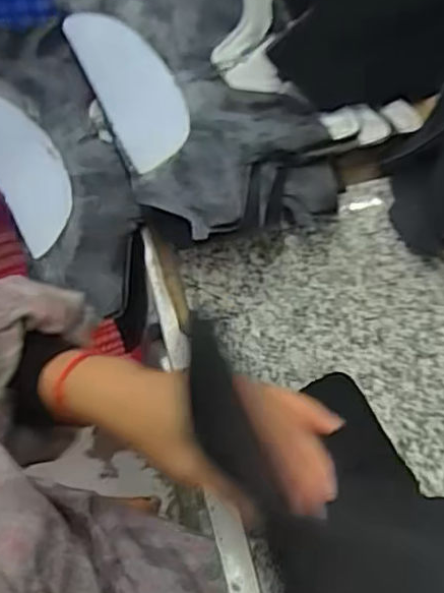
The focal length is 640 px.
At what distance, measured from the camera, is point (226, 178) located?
490 mm

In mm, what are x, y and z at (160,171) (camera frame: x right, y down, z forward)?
(-48, -96, 510)

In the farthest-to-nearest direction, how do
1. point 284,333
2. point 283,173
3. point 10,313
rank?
1. point 283,173
2. point 284,333
3. point 10,313

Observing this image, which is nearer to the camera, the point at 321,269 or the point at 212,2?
the point at 321,269

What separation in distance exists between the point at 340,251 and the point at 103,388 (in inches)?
8.99

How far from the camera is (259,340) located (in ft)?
1.503

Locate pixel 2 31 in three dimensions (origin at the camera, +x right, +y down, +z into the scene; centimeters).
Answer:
(-20.6, -24.8, 63.8)

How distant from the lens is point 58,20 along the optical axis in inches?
23.97

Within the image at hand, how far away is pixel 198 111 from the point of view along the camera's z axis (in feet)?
1.856

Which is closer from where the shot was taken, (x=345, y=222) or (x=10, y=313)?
(x=10, y=313)

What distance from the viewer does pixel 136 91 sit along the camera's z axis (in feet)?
1.926

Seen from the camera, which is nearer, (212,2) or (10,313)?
(10,313)

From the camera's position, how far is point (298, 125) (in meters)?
0.544

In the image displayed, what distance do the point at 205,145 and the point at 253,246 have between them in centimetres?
9.2

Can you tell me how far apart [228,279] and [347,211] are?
0.115 meters

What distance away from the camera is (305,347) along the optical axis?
1.495ft

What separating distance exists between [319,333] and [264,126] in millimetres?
188

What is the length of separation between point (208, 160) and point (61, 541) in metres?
0.306

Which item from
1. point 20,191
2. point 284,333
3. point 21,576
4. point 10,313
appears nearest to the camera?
point 21,576

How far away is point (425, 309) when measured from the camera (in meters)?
0.467

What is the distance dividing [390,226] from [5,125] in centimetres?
36.1

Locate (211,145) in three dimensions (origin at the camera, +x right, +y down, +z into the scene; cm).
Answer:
(-0.8, -11.9, 52.5)

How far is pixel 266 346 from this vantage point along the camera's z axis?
45.5 centimetres
